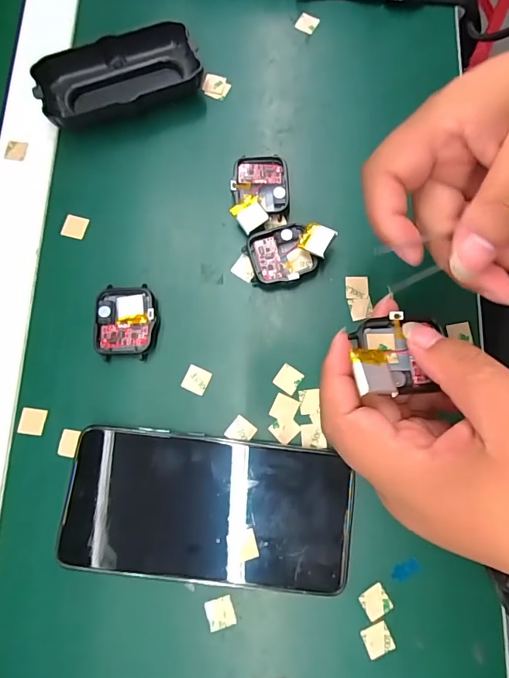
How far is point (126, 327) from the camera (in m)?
0.274
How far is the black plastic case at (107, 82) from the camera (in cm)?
30.9
